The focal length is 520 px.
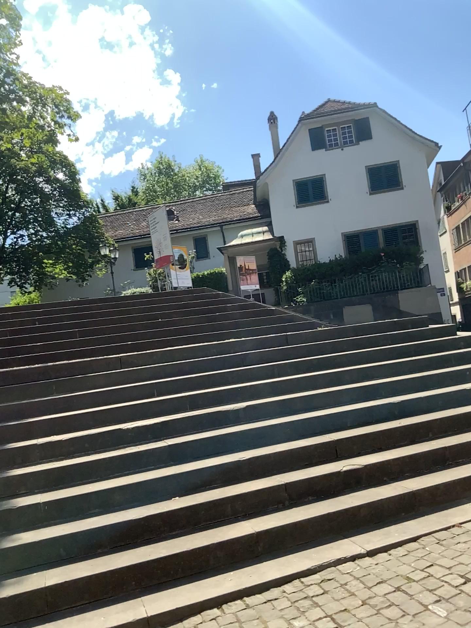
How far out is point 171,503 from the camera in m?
3.51

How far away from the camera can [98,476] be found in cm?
379

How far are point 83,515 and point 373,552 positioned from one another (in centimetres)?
182

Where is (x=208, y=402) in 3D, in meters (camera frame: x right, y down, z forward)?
(-0.26, 0.85, 4.96)

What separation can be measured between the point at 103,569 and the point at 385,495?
1936mm

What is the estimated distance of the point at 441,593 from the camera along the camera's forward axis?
2.52 metres

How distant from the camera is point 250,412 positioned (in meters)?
4.80

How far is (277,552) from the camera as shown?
3.14 metres

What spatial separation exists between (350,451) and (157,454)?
60.4 inches

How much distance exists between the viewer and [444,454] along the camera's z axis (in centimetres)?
422

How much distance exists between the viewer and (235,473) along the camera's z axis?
386 centimetres

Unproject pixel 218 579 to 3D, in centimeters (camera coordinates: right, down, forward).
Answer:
(-10, 148, 290)

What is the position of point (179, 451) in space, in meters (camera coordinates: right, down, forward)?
(-0.45, 1.10, 4.12)

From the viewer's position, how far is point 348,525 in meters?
3.37

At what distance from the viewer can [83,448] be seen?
13.5 ft
